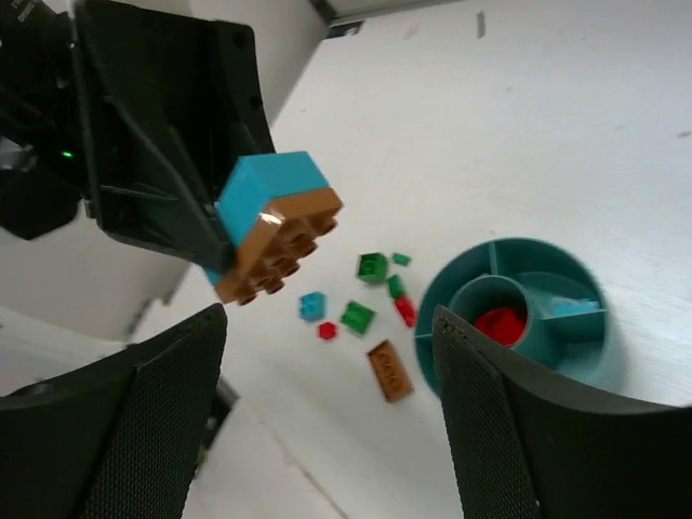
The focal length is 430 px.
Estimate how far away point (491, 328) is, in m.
0.339
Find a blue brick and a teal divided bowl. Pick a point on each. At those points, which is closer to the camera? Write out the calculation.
Blue brick: pixel (261, 178), depth: about 15.0 cm
Teal divided bowl: pixel (534, 276), depth: about 39.0 cm
Comparison: 15.0 < 39.0
Closer to the camera: blue brick
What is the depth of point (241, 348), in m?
0.659
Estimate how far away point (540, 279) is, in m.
0.387
